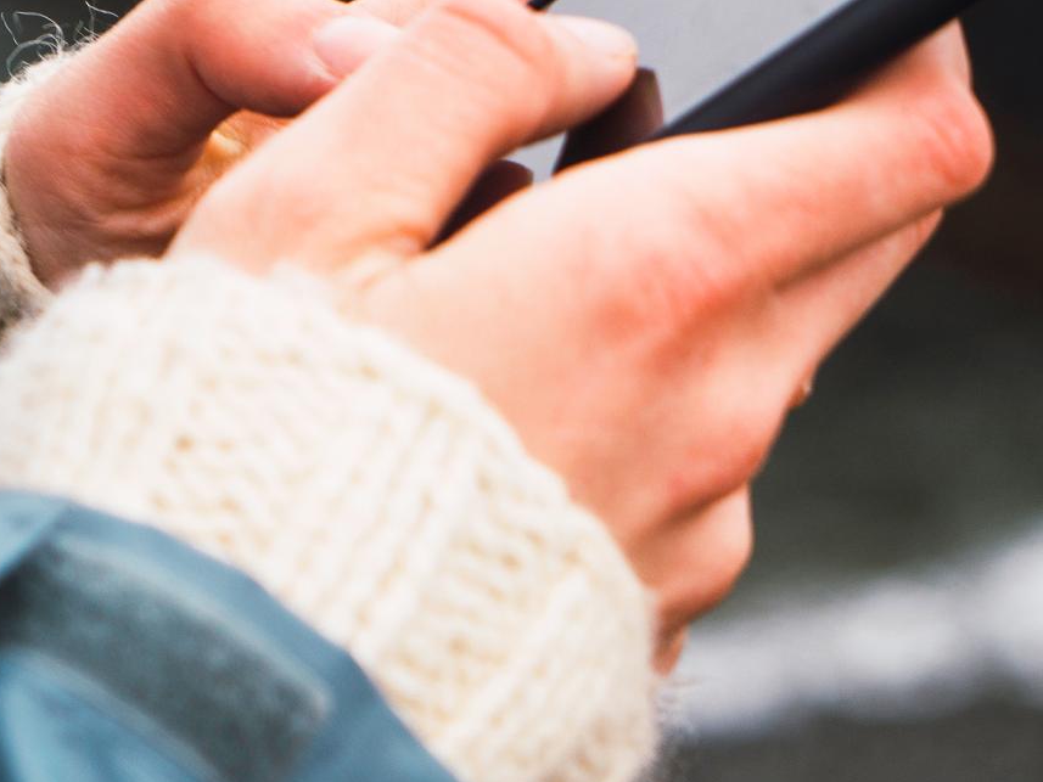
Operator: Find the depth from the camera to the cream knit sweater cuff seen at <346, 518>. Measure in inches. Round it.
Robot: approx. 13 in
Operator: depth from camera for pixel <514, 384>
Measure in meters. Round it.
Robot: approx. 0.34 m
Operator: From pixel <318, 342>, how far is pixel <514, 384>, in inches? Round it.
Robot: approx. 1 in
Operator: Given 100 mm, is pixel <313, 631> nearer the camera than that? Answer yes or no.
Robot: no
